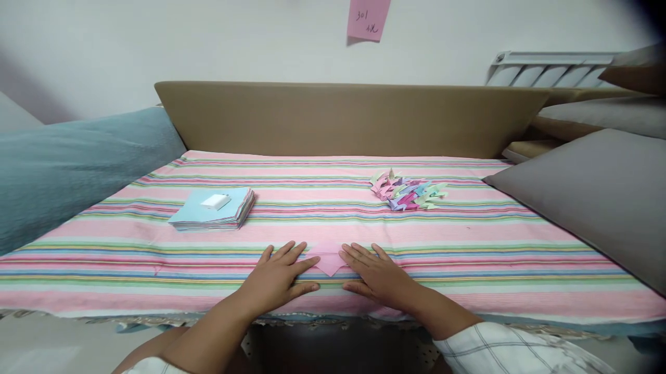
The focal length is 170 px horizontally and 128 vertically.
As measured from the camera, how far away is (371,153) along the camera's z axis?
0.757 metres

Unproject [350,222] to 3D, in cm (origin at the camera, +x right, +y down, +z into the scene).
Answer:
(5.9, 11.4, 41.2)

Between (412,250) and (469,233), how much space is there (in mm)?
153

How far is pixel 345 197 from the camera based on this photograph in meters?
0.505

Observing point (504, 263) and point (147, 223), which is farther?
point (147, 223)

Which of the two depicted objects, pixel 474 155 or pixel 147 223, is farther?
pixel 474 155

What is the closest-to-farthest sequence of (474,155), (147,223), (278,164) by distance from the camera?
(147,223), (278,164), (474,155)

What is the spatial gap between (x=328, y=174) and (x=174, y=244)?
1.598ft

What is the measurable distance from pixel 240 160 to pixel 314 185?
1.281ft

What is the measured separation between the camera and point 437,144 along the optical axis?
74.6 centimetres

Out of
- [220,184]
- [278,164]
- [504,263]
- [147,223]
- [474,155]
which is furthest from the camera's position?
[474,155]

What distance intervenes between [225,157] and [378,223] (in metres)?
0.721

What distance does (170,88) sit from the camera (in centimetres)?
63.4

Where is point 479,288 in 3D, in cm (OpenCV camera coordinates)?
(27.0, 23.7, 29.4)

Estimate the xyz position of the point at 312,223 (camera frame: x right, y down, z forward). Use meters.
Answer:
(-0.033, 0.116, 0.405)

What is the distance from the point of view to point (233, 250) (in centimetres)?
34.4

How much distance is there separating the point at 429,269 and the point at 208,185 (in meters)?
0.673

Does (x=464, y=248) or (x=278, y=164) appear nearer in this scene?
(x=464, y=248)

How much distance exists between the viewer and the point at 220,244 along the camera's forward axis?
0.354 metres

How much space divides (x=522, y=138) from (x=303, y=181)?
3.325ft

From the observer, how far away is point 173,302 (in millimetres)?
286

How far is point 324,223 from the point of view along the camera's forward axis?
407 millimetres

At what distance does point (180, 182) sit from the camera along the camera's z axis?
0.568 m
